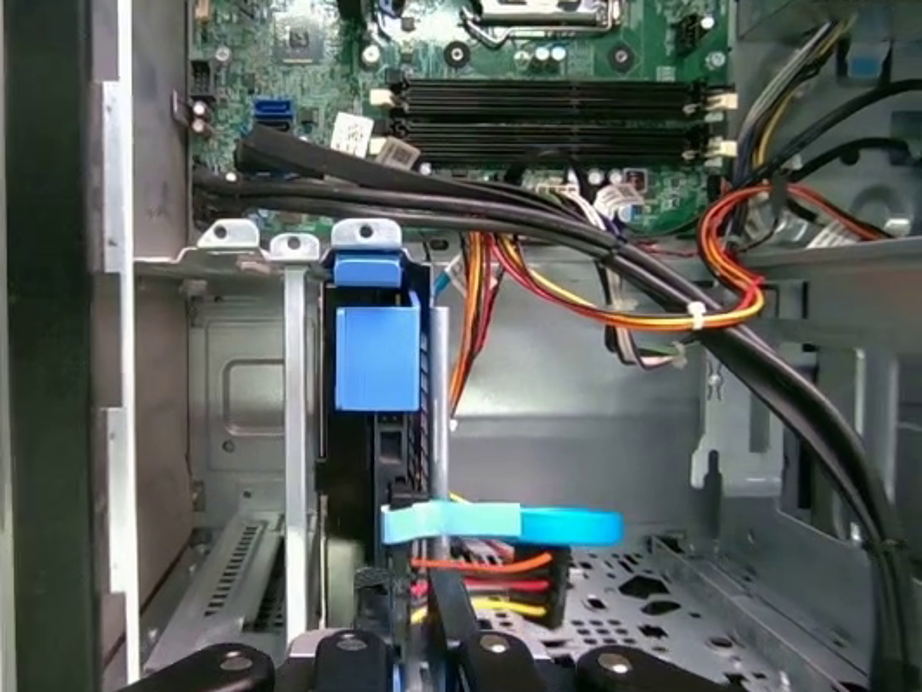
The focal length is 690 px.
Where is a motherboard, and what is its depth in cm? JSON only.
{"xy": [489, 35], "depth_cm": 30.7}
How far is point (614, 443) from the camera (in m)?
0.331
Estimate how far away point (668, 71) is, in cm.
31.0
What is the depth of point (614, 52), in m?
0.309
